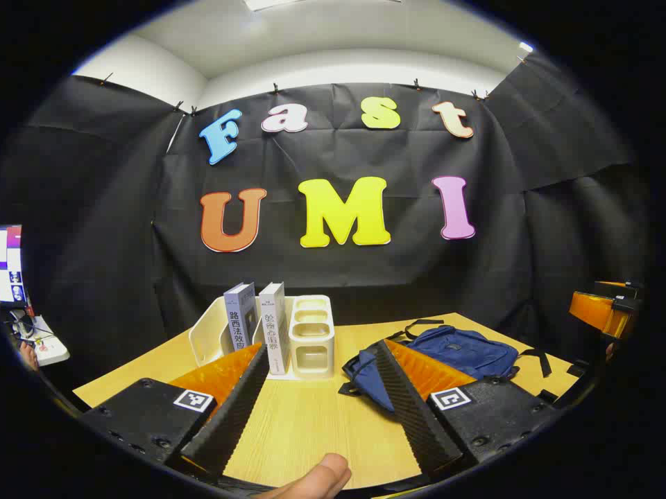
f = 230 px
The spot at (378,317) has a depth from the camera of 78.9 cm.
Of the glossy cream plastic bookshelf near (311,336) and the spot at (229,145), the one nearer the lens is the glossy cream plastic bookshelf near (311,336).
Seen from the camera, the spot at (334,308) lies at a depth of 77.8 cm.
In camera coordinates, the spot at (408,309) has a depth of 79.3 cm.
The direct distance between the spot at (378,317) and the glossy cream plastic bookshelf near (311,336) works out to 42.1 cm.
By my estimate, the spot at (375,196) is 80.6 cm from the camera.
In camera coordinates, the spot at (331,130) has a depth of 82.7 cm.
The camera's distance to the spot at (155,292) comes out to 73.8 cm.
